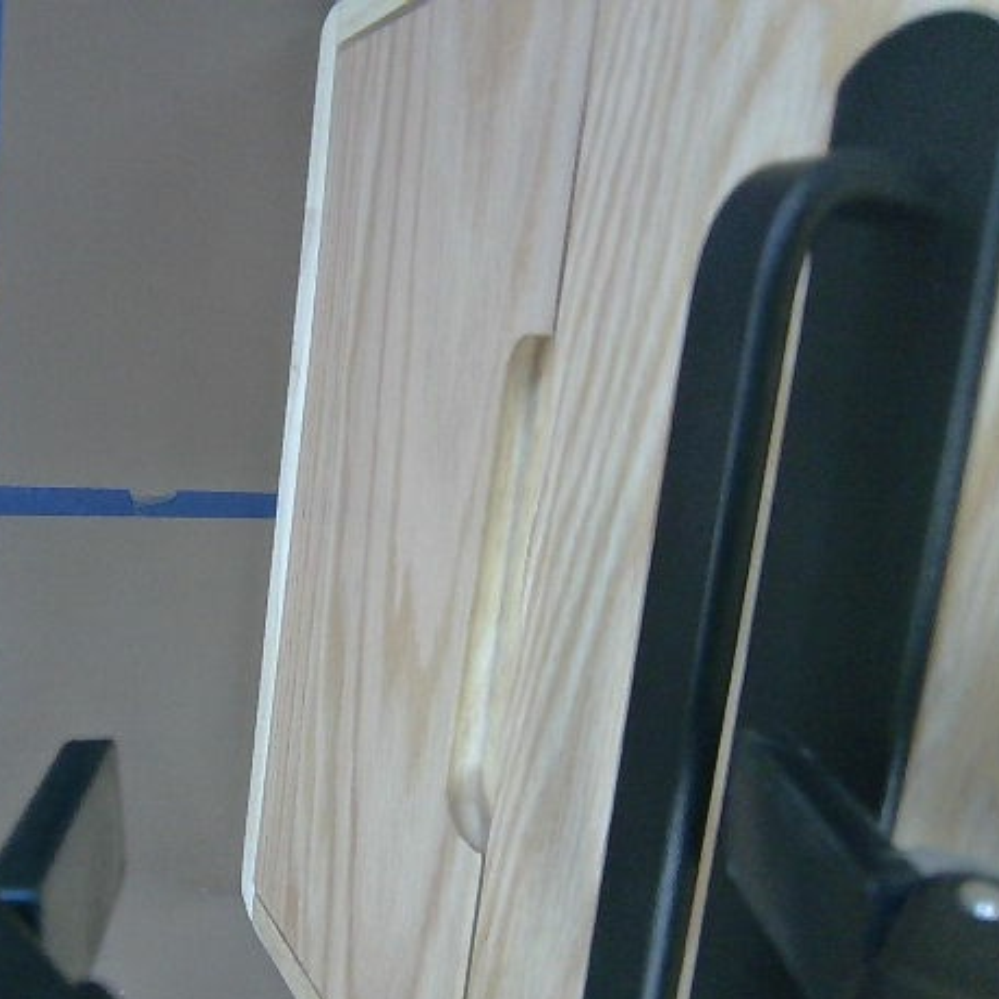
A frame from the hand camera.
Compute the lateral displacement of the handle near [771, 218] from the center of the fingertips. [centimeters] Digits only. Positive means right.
4.0
